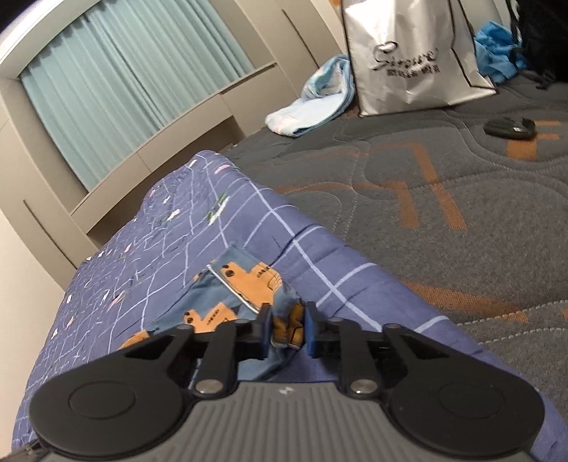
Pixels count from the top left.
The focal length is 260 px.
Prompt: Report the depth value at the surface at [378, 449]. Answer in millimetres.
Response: 37

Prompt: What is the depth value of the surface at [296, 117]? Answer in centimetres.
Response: 80.8

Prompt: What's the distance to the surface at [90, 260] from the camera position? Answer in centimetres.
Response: 108.9

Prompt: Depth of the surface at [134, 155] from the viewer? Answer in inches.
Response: 57.2

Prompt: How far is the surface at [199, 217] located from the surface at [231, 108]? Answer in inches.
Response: 56.2

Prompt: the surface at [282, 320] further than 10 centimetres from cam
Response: yes

